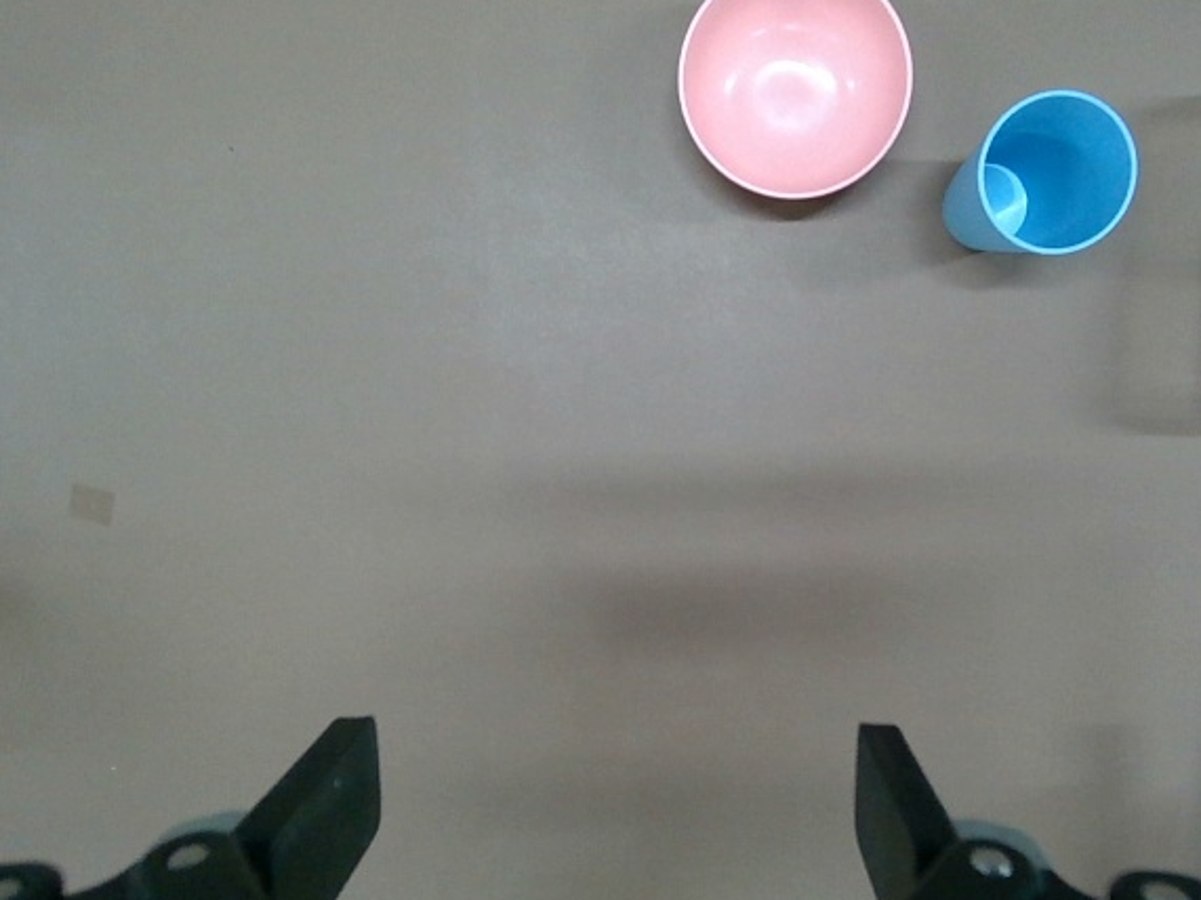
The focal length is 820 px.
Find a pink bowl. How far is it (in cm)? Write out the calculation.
Position in the image: (796, 53)
Endpoints: (680, 77), (911, 77)
Size in pixels = 911 - 680 = 231 px
Real size ≈ 13.5 cm
Depth = focal length · real size / size in pixels = 820 · 13.5 / 231 = 47.9 cm
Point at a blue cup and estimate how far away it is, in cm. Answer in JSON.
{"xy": [1044, 188], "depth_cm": 50.0}
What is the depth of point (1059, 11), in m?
0.511
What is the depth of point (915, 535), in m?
0.551
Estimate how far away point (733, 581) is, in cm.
55.6
